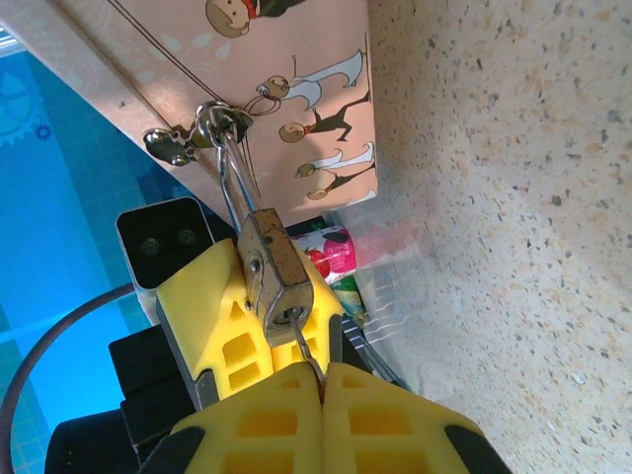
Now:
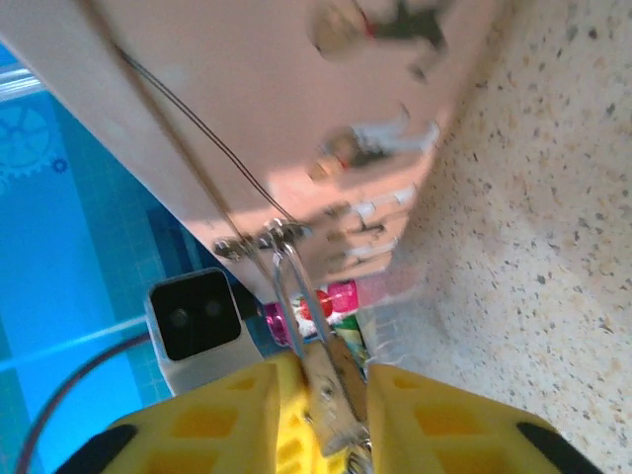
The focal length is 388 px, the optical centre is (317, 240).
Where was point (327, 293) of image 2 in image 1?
[323, 253]
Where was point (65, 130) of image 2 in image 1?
[46, 94]
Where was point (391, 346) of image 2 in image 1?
[392, 307]
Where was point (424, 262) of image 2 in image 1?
[422, 205]
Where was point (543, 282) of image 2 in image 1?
[559, 204]
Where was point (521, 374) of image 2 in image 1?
[530, 316]
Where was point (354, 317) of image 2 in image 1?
[352, 278]
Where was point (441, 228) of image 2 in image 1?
[441, 162]
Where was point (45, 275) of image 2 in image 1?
[38, 246]
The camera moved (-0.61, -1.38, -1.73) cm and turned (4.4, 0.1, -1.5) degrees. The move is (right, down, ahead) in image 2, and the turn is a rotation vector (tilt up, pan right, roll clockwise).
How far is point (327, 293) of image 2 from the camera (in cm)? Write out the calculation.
Match in image 1: (323, 253)
Lens distortion: small
Corrected for the turn = (323, 253) rotated by (-4.4, -0.1, 1.5) degrees = (322, 283)
Parallax in y = 283 − 293 = -10 px
Pixels from centre = 283 − 240 = 43 px
Depth = (focal length × move down − pixels from centre × move ahead) / parallax = (388 × (-1.38) − 43 × (-1.73)) / (-10) = (-535.44 − (-74.39)) / (-10) = -461.05 / (-10) = 46.1 cm
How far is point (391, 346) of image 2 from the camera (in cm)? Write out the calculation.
Match in image 1: (392, 307)
Lens distortion: small
Corrected for the turn = (392, 307) rotated by (-4.4, -0.1, 1.5) degrees = (390, 340)
Parallax in y = 340 − 346 = -6 px, too small to triangulate
Estimated depth ≈ 38.8 cm
